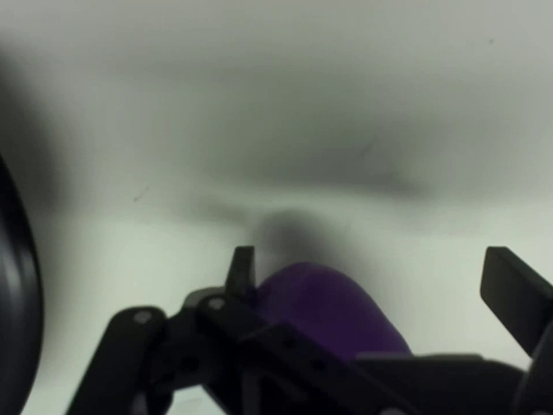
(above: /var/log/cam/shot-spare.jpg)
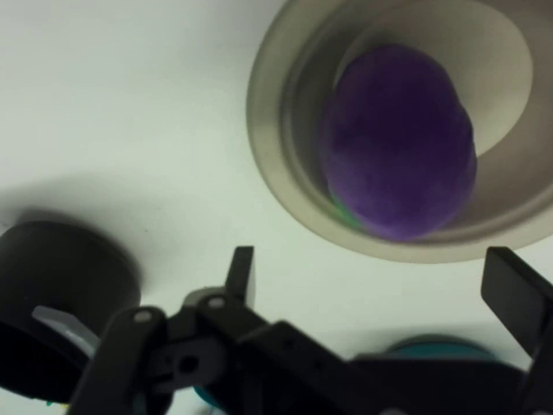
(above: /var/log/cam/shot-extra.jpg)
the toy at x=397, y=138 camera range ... 0.149 metres
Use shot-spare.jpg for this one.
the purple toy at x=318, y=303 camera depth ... 0.151 metres
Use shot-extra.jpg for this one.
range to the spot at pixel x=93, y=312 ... 0.270 metres
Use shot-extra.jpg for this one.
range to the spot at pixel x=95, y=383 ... 0.087 metres
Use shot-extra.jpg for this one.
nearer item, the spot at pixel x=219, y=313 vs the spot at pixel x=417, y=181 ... the spot at pixel x=219, y=313
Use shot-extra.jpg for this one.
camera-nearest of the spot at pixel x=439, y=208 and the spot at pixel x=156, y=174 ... the spot at pixel x=439, y=208
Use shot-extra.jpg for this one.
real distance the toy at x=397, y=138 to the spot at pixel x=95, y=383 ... 0.117 metres
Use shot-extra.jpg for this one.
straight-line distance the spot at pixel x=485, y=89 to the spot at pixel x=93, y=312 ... 0.255 metres
